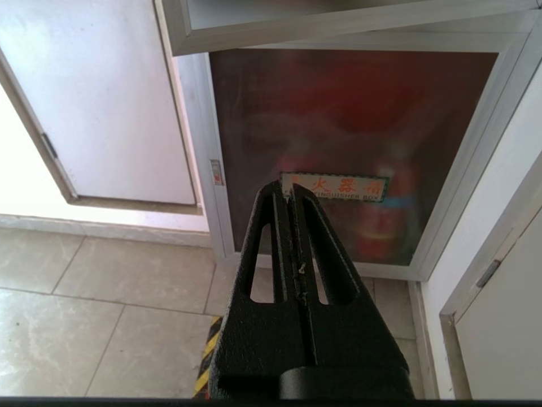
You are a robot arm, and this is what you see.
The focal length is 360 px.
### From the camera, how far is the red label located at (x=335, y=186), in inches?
37.4 inches

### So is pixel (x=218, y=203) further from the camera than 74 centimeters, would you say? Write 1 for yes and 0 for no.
1

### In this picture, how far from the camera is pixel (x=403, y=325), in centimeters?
122.3 centimeters

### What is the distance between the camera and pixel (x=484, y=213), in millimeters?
827 millimeters

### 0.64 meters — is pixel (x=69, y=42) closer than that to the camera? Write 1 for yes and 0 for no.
0

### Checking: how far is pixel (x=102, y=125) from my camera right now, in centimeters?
117.8 centimeters

